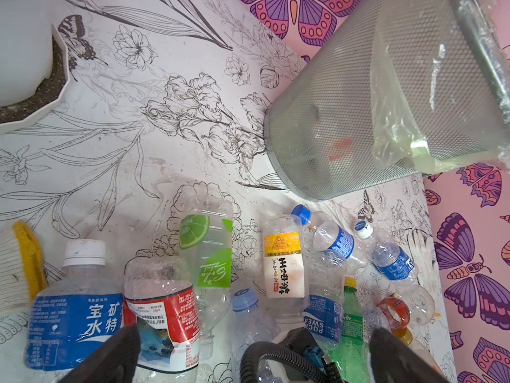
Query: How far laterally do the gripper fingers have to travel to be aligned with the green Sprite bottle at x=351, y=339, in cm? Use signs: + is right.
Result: 14.4
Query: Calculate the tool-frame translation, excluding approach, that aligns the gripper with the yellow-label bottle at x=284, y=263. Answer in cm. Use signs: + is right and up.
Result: 3.9, -12.1
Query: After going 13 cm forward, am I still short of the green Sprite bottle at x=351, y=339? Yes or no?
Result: Yes.
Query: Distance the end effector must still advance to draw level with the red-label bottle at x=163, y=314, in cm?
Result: 7.7
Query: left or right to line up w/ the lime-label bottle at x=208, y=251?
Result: left
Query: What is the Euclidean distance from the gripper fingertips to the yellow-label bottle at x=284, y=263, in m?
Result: 0.229
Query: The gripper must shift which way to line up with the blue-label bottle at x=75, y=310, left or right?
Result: left
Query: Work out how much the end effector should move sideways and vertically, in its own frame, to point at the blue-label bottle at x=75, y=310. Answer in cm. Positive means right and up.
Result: -13.4, -5.6
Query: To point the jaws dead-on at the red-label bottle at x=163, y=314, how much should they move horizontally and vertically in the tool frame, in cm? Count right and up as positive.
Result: -7.8, -7.7
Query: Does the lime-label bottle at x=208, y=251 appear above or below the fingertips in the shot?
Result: Above.
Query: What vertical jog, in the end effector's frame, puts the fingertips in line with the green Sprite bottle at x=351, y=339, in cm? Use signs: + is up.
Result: -23.7
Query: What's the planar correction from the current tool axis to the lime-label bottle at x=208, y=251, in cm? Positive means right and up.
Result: -5.1, -6.9
